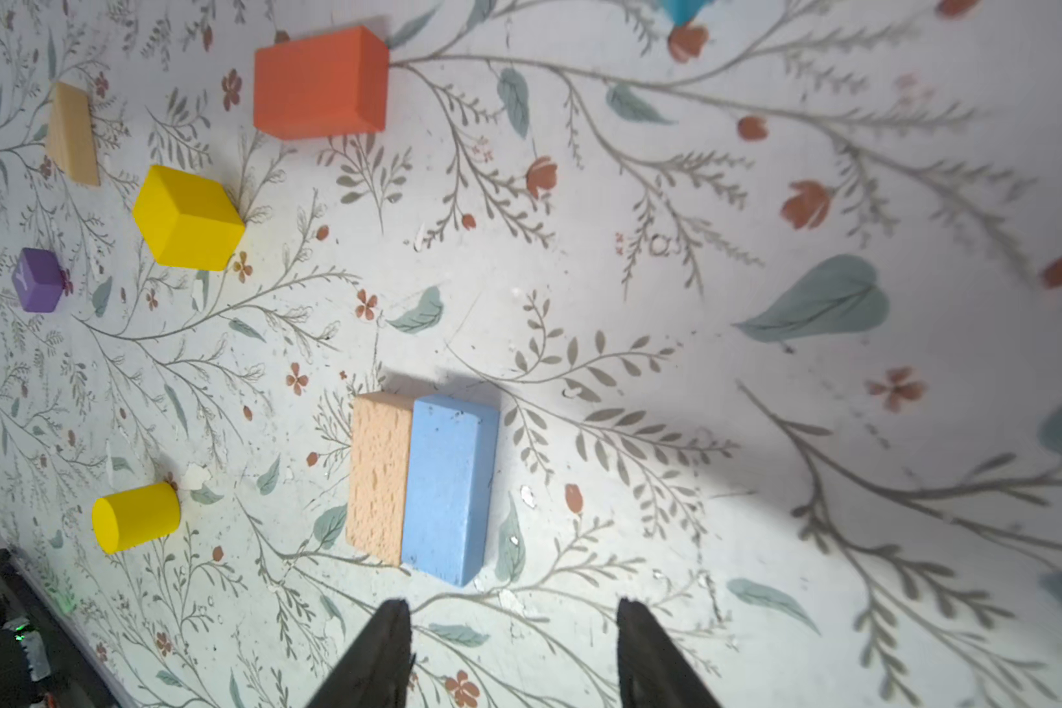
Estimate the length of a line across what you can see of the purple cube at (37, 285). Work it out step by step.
Actual size ≈ 4.1 cm
Edge pixels: (35, 312), (42, 250)
Size in the image = √((42 − 35)² + (312 − 250)²) = 62 px
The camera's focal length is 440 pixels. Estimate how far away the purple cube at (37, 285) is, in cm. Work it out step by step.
Depth = focal length × actual size ÷ size in the image = 440 × 4.1 ÷ 62 = 29.1 cm
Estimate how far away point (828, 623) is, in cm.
12.0
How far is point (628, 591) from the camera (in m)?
0.144
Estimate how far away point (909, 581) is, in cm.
11.1
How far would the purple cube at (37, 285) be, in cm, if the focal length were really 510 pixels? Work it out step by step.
Depth = focal length × actual size ÷ size in the image = 510 × 4.1 ÷ 62 = 33.7 cm
